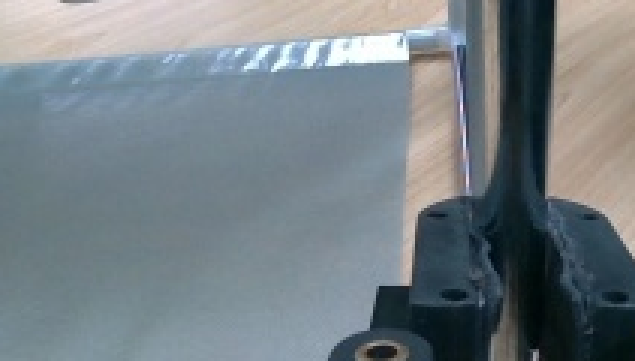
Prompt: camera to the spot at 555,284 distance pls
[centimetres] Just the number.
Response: 8.4

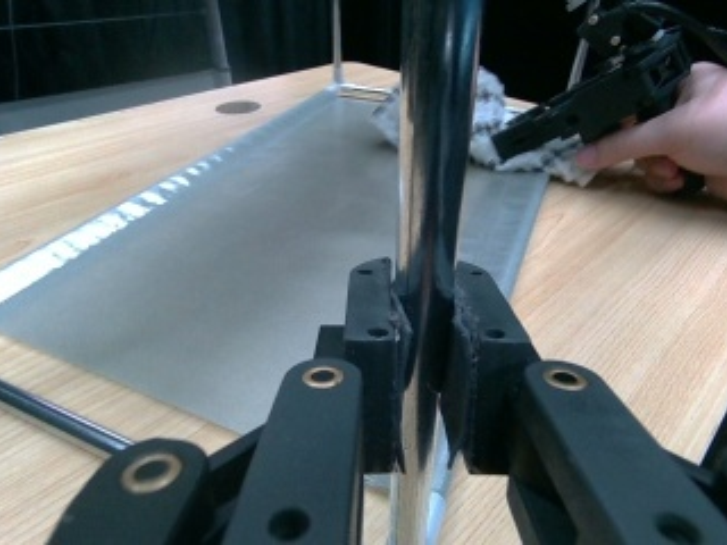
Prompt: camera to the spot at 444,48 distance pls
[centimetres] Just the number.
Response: 7.0

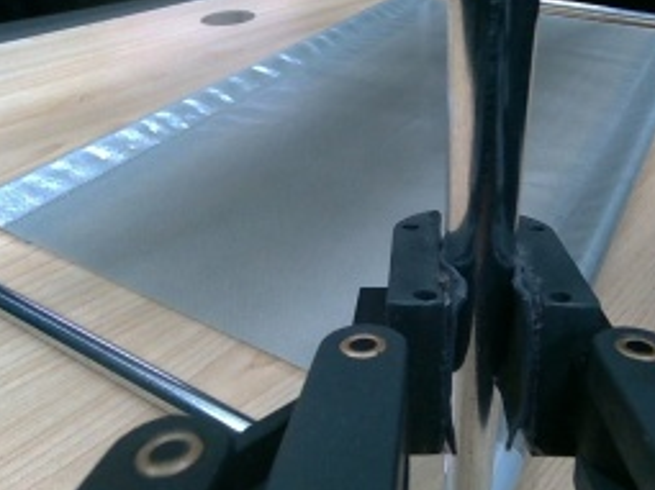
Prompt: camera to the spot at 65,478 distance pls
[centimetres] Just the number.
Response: 17.3

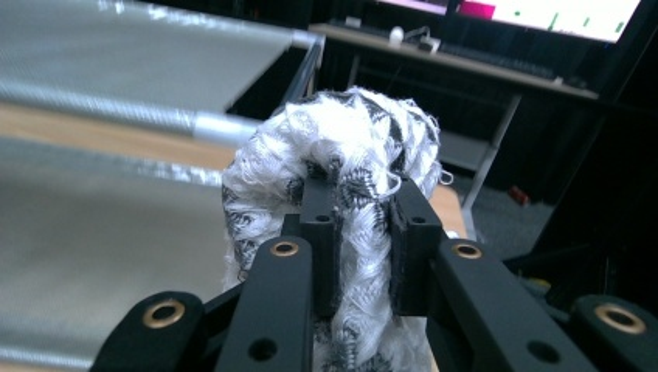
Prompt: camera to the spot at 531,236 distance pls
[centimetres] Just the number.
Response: 163.1

